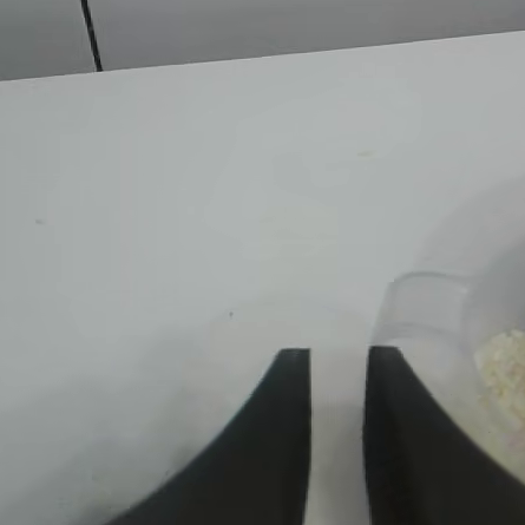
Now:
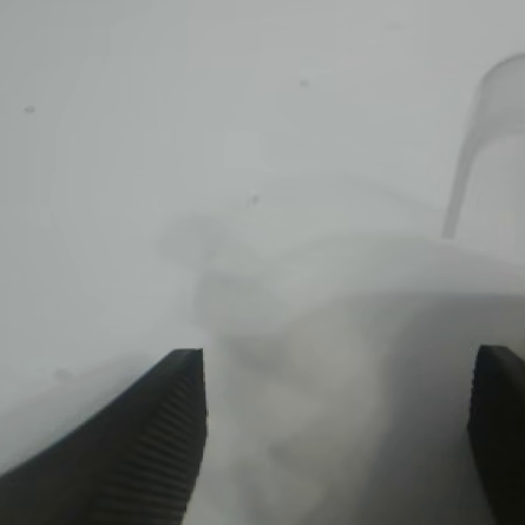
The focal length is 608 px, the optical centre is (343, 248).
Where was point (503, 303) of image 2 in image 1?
hidden
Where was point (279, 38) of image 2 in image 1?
[258, 159]
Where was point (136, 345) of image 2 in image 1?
[126, 444]
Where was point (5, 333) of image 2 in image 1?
[13, 431]
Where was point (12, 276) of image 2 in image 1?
[19, 378]
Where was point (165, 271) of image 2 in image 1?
[153, 377]
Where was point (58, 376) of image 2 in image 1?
[59, 472]
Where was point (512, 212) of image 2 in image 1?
[448, 330]
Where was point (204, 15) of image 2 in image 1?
[193, 134]
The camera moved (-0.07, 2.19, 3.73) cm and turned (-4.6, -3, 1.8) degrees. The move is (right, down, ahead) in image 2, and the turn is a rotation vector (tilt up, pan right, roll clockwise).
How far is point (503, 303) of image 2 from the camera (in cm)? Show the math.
In image 1: hidden, so can't triangulate
Depth ≈ 16.8 cm
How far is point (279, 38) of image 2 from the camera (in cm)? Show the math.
In image 1: (258, 159)
Lens distortion: small
Without the rotation = (258, 159) rotated by (4.6, 3, -1.8) degrees = (286, 111)
Disparity in y = 111 - 38 = 73 px
Pixels from centre = 111 - 248 = -137 px
Depth = (focal length * move down - pixels from centre * move ahead) / disparity = (608 * 2.19 - (-137) * 3.73) / 73 = (1331.52 - (-511.01)) / 73 = 1842.53 / 73 = 25.2 cm
